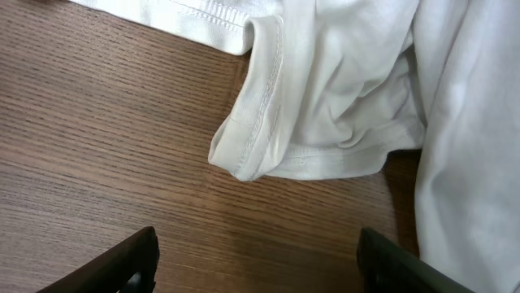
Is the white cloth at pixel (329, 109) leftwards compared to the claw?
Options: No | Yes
No
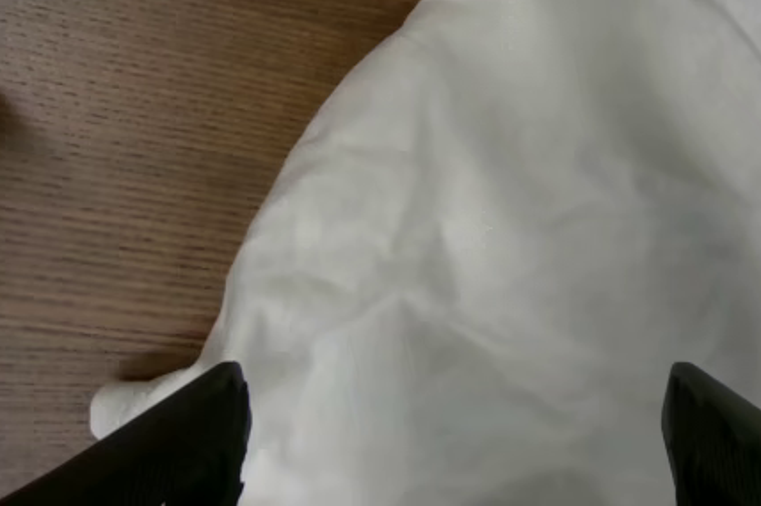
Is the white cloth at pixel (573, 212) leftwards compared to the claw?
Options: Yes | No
No
